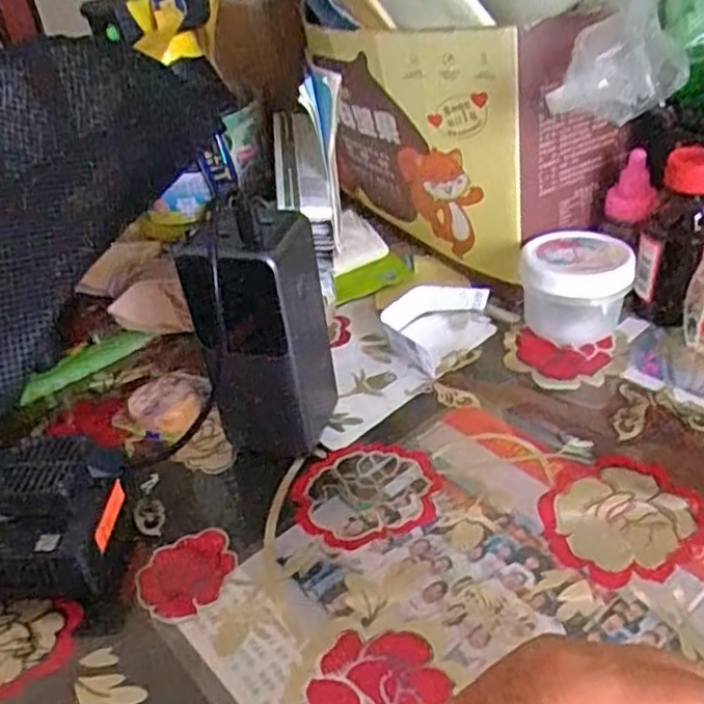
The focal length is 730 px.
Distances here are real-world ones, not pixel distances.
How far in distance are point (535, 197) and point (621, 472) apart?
18.5 cm

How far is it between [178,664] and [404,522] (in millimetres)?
122

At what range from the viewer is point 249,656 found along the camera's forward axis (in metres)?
0.314

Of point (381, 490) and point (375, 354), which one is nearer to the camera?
point (381, 490)

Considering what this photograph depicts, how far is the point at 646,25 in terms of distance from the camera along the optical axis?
1.173ft

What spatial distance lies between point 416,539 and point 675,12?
1.063 ft

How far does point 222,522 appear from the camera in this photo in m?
0.375

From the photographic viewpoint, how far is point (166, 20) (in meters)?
0.523

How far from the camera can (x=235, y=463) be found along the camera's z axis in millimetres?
411

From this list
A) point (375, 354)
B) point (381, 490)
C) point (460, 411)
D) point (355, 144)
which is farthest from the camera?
point (355, 144)

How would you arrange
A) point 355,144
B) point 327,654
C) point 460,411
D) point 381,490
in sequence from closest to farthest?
point 327,654, point 381,490, point 460,411, point 355,144

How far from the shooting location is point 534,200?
46.6cm

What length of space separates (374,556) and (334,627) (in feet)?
0.135

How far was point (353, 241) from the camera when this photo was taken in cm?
55.8

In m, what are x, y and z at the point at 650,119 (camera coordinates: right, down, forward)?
(0.187, -0.146, 0.460)

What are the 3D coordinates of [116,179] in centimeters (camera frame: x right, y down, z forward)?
(-17.9, -13.2, 55.9)

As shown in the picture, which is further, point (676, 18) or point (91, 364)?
point (91, 364)

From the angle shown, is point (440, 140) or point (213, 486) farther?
point (440, 140)

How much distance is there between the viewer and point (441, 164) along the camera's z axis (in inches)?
18.70

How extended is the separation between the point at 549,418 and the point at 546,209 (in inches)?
5.66

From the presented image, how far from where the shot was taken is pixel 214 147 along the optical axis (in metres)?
0.564

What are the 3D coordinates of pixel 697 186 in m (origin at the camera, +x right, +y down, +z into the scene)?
(0.196, -0.094, 0.418)

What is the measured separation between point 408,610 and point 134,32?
1.400 ft
